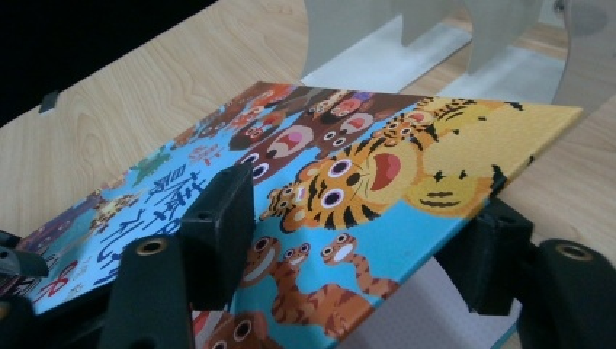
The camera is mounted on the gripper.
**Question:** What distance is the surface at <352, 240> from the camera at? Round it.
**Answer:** Approximately 8 centimeters.

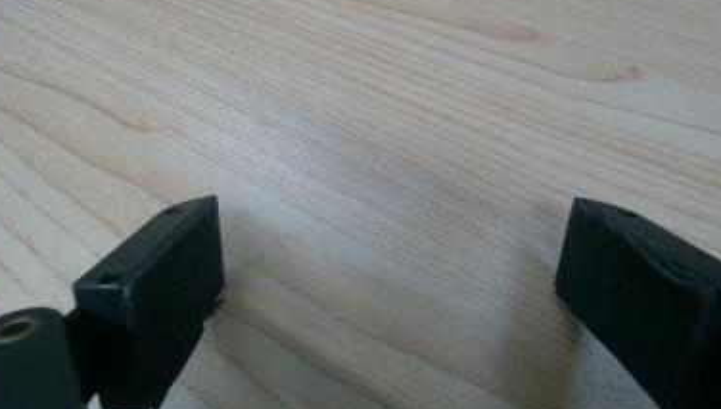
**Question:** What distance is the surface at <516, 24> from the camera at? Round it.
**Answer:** Approximately 14 centimeters.

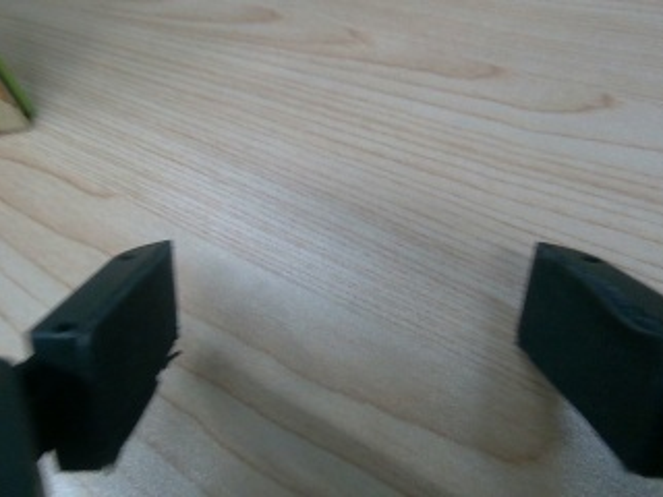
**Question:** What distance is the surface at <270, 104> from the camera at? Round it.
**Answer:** Approximately 15 centimeters.

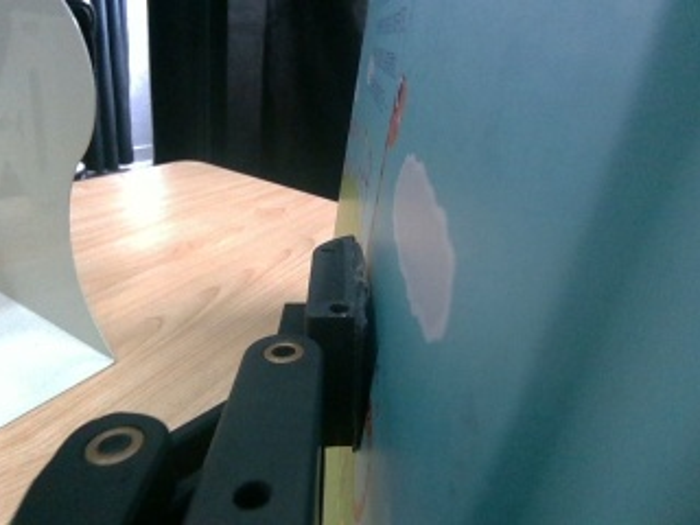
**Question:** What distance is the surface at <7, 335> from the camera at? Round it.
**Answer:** Approximately 24 centimeters.

